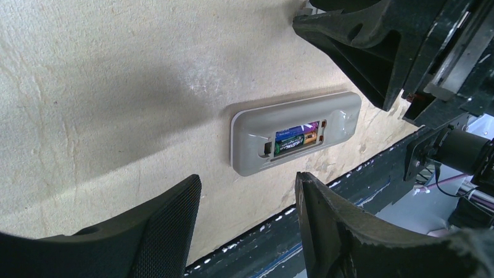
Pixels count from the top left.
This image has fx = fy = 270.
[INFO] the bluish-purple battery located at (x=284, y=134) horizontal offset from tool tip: Right by 2 centimeters
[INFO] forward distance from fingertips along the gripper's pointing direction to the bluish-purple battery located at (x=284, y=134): 5 centimeters
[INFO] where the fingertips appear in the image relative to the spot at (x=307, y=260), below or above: Above
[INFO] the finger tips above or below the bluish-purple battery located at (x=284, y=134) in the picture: Below
